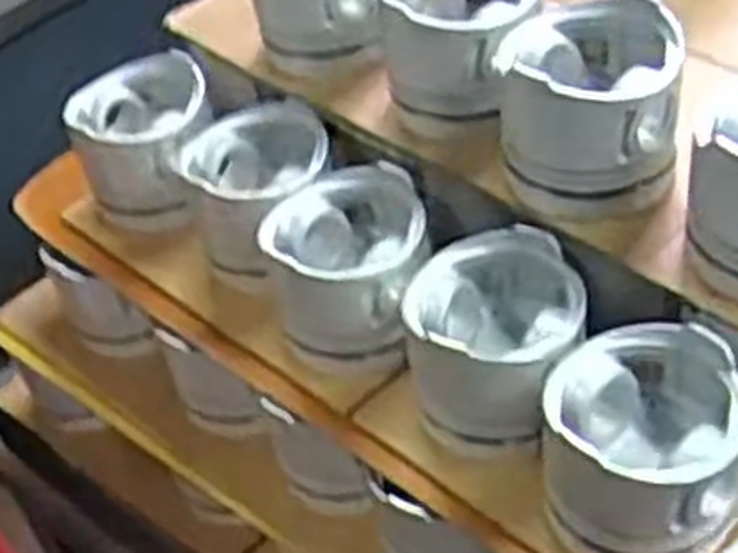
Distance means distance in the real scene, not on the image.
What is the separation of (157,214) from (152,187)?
20 mm

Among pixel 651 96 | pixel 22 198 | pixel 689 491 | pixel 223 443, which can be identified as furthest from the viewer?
pixel 22 198

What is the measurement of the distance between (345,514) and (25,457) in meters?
0.363

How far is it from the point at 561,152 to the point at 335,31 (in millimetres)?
230

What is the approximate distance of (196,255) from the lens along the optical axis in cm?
84.5

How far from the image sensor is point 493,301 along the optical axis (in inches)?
28.86

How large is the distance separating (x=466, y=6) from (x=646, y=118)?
6.72 inches

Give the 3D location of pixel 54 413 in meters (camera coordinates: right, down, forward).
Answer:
(-0.276, 0.121, 1.054)

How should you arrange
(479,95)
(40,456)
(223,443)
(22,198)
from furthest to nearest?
(40,456) → (22,198) → (223,443) → (479,95)

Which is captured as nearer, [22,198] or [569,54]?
[569,54]

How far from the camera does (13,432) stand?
1044mm

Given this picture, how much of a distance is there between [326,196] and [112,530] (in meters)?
0.356

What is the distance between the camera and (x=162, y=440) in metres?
0.865

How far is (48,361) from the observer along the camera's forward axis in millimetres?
950

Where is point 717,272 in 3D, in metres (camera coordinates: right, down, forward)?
(0.184, -0.002, 0.615)

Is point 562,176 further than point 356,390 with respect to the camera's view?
No

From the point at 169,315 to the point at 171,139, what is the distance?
0.408 ft

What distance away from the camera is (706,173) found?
0.589m

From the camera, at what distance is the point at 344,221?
774 millimetres

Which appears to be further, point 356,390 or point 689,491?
point 356,390

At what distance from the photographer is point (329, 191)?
2.507 feet

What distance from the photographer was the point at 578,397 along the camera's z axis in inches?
24.46

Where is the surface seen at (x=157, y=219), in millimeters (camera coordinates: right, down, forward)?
(-155, -42, 878)
